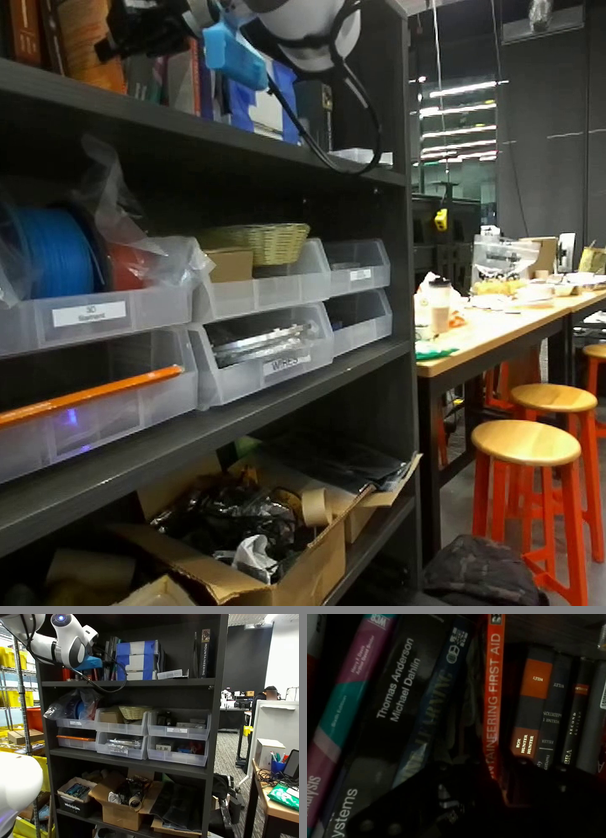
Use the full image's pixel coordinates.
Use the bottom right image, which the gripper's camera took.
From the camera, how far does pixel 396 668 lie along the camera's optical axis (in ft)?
0.523

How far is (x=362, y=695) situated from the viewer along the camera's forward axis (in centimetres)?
16.5

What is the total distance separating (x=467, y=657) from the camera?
18.5 centimetres

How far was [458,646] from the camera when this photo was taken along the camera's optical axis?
0.182 meters

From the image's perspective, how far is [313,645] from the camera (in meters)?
0.176

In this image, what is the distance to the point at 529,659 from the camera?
0.733ft

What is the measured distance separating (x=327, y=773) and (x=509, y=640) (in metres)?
0.195

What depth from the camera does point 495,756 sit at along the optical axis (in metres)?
0.142

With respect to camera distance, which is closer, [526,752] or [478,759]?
[478,759]

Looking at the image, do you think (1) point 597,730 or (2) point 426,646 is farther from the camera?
(1) point 597,730

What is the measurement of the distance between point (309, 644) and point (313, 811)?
0.124 metres

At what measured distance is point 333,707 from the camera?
0.158m

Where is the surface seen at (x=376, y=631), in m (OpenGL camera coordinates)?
(-0.058, 0.069, -0.164)

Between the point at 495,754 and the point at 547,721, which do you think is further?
the point at 547,721

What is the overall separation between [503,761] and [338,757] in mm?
117

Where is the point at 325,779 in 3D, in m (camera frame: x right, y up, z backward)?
(-0.094, -0.039, -0.160)

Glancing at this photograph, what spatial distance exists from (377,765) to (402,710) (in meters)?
0.045

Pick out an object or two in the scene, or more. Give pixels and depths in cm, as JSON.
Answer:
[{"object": "orange book", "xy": [493, 675], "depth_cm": 13.8}, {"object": "black book", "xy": [382, 707], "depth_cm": 15.9}]
